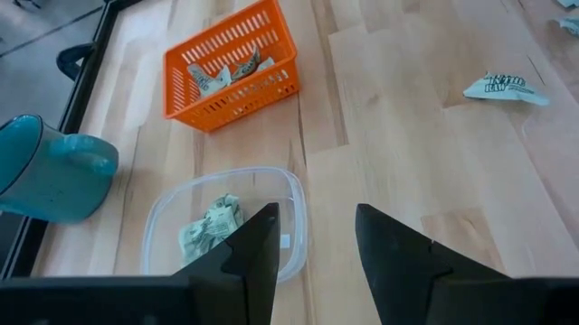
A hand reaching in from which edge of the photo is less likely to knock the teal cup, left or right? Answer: right
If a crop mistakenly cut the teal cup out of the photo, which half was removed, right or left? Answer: left
